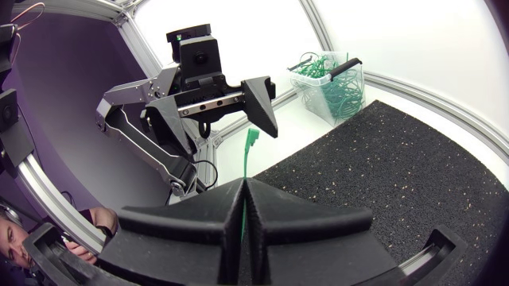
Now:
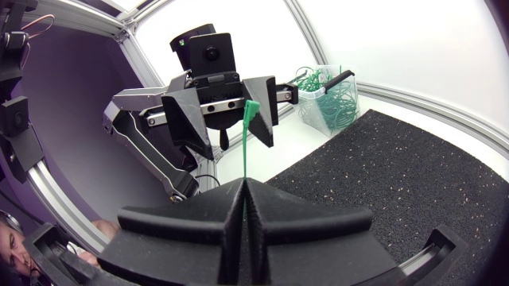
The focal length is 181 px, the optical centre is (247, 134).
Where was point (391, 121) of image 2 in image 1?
[398, 114]
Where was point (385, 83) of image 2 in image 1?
[392, 74]
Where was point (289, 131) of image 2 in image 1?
[291, 117]
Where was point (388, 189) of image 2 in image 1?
[392, 186]
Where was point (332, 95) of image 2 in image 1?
[337, 83]
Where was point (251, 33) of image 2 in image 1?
[255, 16]
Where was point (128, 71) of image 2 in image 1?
[128, 55]
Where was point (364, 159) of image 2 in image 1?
[369, 152]
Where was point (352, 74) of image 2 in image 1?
[360, 62]
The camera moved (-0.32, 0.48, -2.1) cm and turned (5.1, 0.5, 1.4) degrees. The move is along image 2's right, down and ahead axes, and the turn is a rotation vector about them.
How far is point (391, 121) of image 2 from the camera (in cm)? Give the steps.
In image 1: (398, 114)
Lens distortion: too large to triangulate
Estimated depth: about 39.7 cm
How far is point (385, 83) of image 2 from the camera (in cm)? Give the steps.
In image 1: (392, 74)
Lens distortion: too large to triangulate
Estimated depth: about 50.1 cm
